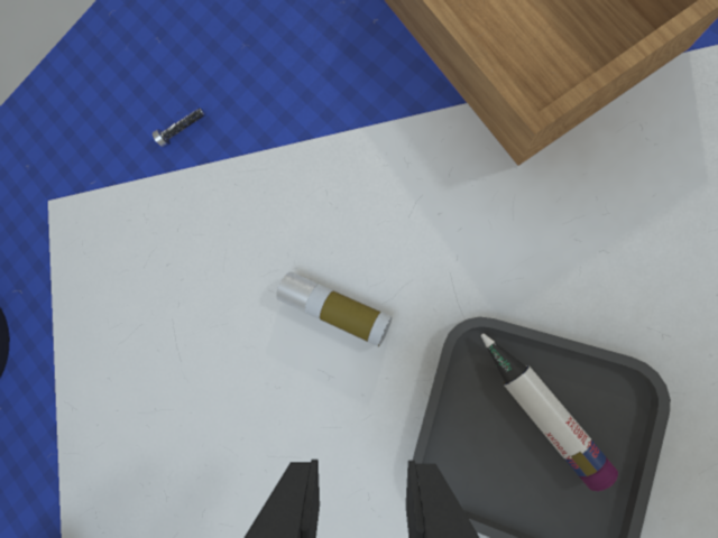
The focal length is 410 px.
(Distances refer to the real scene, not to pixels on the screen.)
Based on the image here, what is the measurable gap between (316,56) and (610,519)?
305mm

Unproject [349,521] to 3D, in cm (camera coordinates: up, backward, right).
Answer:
(-14.0, -22.7, -0.5)

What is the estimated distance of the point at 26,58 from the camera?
4.374ft

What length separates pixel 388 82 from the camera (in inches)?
9.86

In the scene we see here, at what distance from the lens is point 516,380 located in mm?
200

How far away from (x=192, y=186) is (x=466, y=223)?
0.177 m

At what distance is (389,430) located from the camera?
8.97 inches

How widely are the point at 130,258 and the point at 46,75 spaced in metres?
0.162

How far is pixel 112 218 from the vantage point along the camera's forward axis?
279 millimetres

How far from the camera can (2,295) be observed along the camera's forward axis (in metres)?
0.291

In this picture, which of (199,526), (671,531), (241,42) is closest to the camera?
(671,531)

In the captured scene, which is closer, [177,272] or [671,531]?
[671,531]

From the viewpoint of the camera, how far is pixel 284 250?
25.2 centimetres

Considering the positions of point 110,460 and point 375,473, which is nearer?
point 375,473

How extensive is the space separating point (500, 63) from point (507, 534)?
0.251 meters

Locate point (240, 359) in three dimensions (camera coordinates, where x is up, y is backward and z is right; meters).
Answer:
(-0.055, -0.250, -0.072)

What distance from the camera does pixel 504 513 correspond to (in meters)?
0.209
